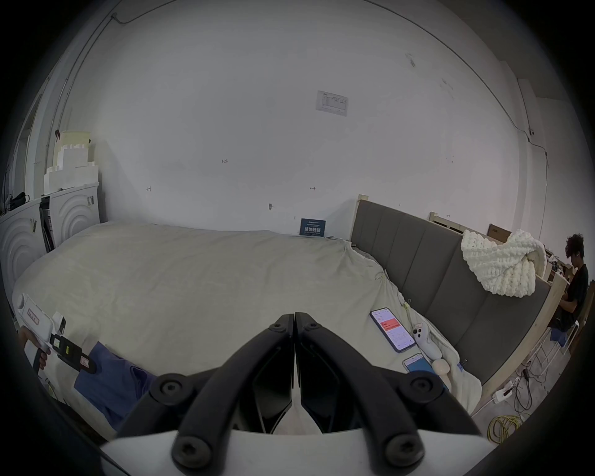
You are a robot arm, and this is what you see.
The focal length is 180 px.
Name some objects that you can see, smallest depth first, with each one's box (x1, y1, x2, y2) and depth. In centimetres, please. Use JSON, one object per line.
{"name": "smartphone", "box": [403, 353, 435, 374], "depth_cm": 31.1}
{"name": "white game controller", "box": [413, 322, 443, 361], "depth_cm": 36.3}
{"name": "smartphone", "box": [370, 308, 415, 352], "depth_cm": 39.1}
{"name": "dark blue sign card", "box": [299, 218, 326, 237], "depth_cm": 125.1}

